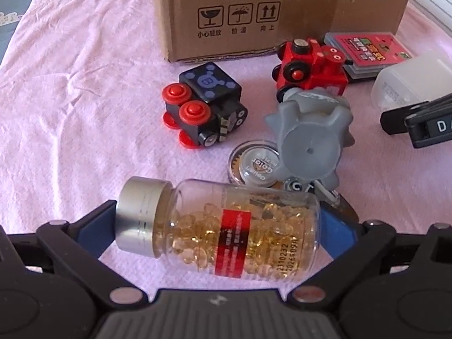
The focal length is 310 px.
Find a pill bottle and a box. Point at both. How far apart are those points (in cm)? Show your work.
Pill bottle: pixel (221, 232), depth: about 11.7 cm
Box: pixel (275, 16), depth: about 24.4 cm
Gap in the image plane: about 14.3 cm
Depth gap = 24.4 - 11.7 = 12.7 cm
Total distance = sqrt(gap in the image plane^2 + depth gap^2) = sqrt(14.3^2 + 12.7^2) = 19.1 cm
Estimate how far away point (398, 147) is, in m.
0.21
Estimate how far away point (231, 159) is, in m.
0.19
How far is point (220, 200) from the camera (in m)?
0.13
